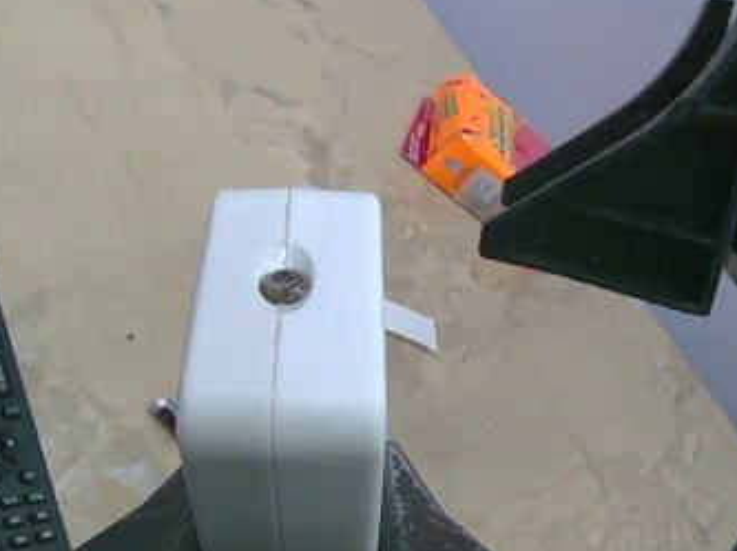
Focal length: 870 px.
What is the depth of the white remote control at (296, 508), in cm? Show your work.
Actual size ≈ 1.8 cm
Opposite edges: (193, 508), (379, 508)
Size in the image = 379 - 193 = 186 px
Distance = focal length × actual size / size in the image = 870 × 1.8 / 186 = 8.4 cm
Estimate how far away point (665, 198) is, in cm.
28.1
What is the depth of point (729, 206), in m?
0.272
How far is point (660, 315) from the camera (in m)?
0.801
